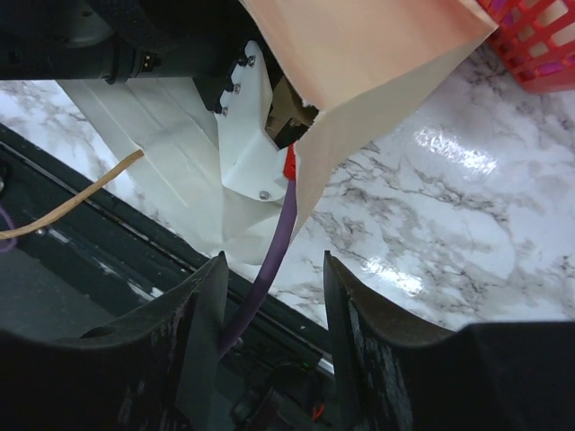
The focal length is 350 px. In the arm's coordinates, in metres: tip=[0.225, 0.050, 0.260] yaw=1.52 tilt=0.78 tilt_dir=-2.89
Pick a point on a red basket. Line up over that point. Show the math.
Red basket: at (534, 38)
Going straight down, the gripper lands at: (275, 263)
Offset right in the image ~ 0.137 m
Offset up in the image ~ 0.126 m
Image right, in the arm's axes = (cos(yaw), sin(yaw)) = (cos(1.52), sin(1.52)) = (0.051, 0.999)
Image up, in the arm's axes = (-sin(yaw), cos(yaw)) = (-0.999, 0.051)
Move = offset right * image right + offset up * image up = 0.137 * (0.051, 0.999) + 0.126 * (-0.999, 0.051) = (-0.119, 0.143) m
New position = tip + move = (0.225, 0.050) + (-0.119, 0.143) = (0.106, 0.193) m
Length of the move = sqrt((-0.119)**2 + 0.143**2) = 0.186 m
Lined up before moving (within 0.02 m)? 0.186 >= 0.02, so no
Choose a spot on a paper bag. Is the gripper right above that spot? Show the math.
Paper bag: at (364, 60)
Going straight down, the gripper lands at: (275, 263)
Offset right in the image ~ 0.035 m
Offset up in the image ~ 0.081 m
Image right, in the arm's axes = (cos(yaw), sin(yaw)) = (cos(1.52), sin(1.52)) = (0.051, 0.999)
Image up, in the arm's axes = (-sin(yaw), cos(yaw)) = (-0.999, 0.051)
Move = offset right * image right + offset up * image up = 0.035 * (0.051, 0.999) + 0.081 * (-0.999, 0.051) = (-0.079, 0.039) m
New position = tip + move = (0.225, 0.050) + (-0.079, 0.039) = (0.146, 0.089) m
Length of the move = sqrt((-0.079)**2 + 0.039**2) = 0.088 m
Lined up (within 0.02 m)? 0.088 >= 0.02, so no
